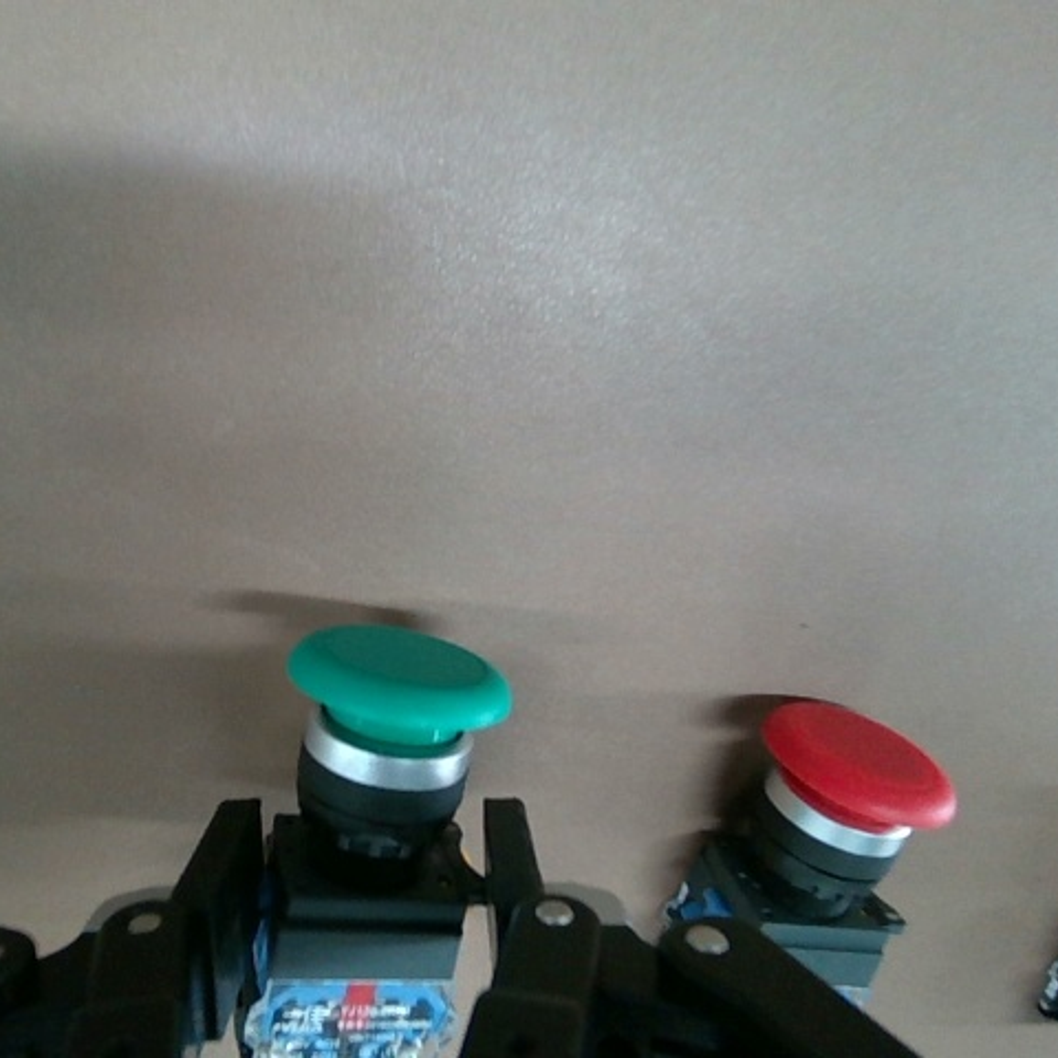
If a text caption were centered exactly between the red-capped button @ (858, 772) and the green-capped button @ (393, 684), on which side of the caption would the red-capped button @ (858, 772) be: left or right?
=> right
A point one quarter of the way from the green-capped button @ (393, 684) toward the red-capped button @ (858, 772) lies on which side of the green-capped button @ (393, 684), right or left?
=> right
